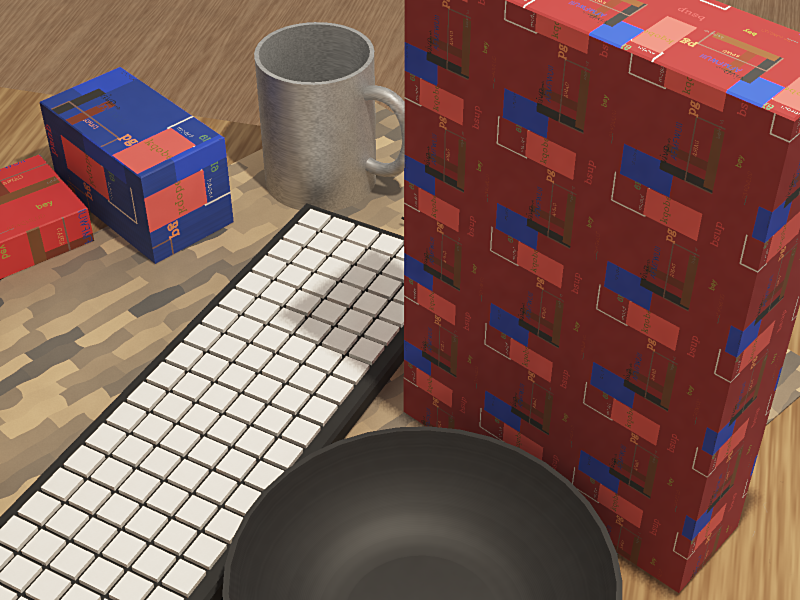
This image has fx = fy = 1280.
**Question:** Of the mug seen at [321, 116] and the keyboard seen at [215, 422], which lies nearer to the camera?
**Answer:** The keyboard.

**Question:** Distance of the box seen at [139, 162] from the lens?
**Answer:** About 82.7 cm.

**Question:** How far away does pixel [285, 581] sit from the point where this was shot?
**Answer:** About 65.2 cm.

**Question:** Report the depth difference of pixel [164, 71] with respect to pixel [299, 442].
**Answer:** About 203.8 cm.

**Question:** How far does the mug seen at [321, 116] sit from the keyboard seen at [215, 422]?
**Answer:** About 23.2 cm.

**Question:** In this picture, how far from the camera is pixel [599, 141]?
**Answer:** About 54.1 cm.

